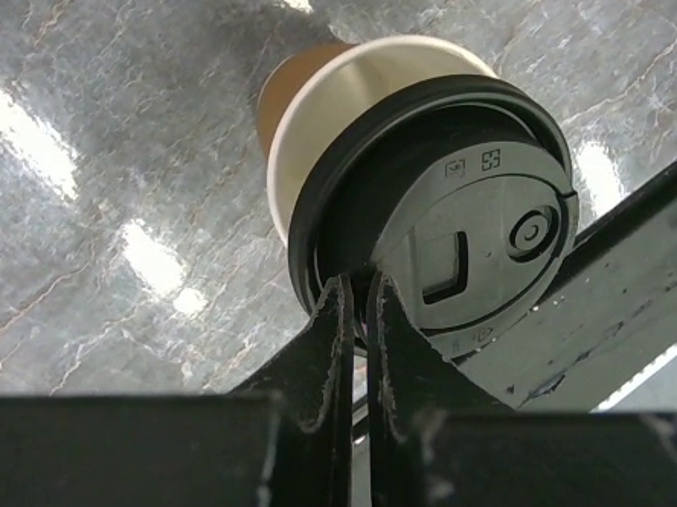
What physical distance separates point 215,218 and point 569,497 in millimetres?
256

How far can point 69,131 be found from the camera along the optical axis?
0.790 feet

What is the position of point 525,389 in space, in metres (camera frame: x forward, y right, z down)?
(0.392, 0.123, 0.089)

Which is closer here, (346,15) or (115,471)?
(115,471)

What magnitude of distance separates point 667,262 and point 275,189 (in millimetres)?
319

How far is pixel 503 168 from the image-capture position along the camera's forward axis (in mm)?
148

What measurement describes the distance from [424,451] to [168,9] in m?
0.237

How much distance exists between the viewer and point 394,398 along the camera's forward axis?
7.8 centimetres

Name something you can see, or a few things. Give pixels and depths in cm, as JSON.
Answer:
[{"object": "black lid", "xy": [461, 230], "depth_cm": 15.4}]

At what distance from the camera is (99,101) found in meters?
0.239

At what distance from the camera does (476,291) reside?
0.168m

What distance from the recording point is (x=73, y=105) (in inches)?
9.33

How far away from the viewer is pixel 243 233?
284 mm

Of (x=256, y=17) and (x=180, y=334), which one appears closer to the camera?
(x=256, y=17)

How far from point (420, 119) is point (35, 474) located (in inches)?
5.01

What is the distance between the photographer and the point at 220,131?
260 millimetres

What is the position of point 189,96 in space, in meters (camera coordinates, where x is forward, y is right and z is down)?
(0.249, -0.062, -0.066)

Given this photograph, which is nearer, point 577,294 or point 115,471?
point 115,471
